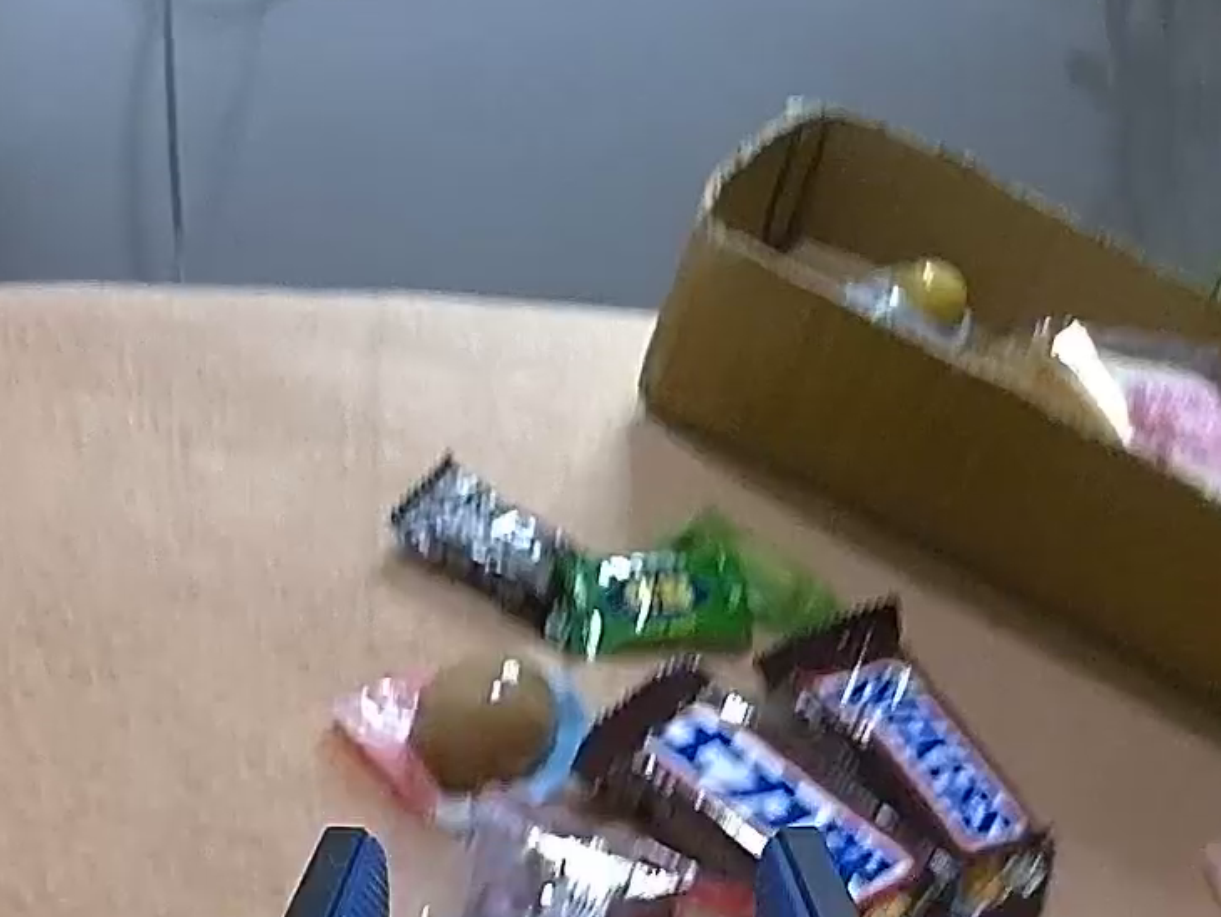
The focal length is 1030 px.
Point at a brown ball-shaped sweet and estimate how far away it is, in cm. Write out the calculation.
Location: (485, 718)
Opposite edges: (409, 740), (555, 703)
Span in pixels = √((555 − 409)² + (740 − 703)²) = 151 px
True span ≈ 2.9 cm
Depth = focal length × true span / span in pixels = 1030 × 2.9 / 151 = 19.8 cm
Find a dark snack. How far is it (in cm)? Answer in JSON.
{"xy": [847, 673], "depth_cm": 22.1}
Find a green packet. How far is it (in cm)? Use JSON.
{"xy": [653, 598], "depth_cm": 23.3}
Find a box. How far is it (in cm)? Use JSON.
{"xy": [996, 469], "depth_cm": 24.9}
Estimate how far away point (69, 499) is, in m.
0.221
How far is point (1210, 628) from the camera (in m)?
0.247
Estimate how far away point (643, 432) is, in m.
0.287
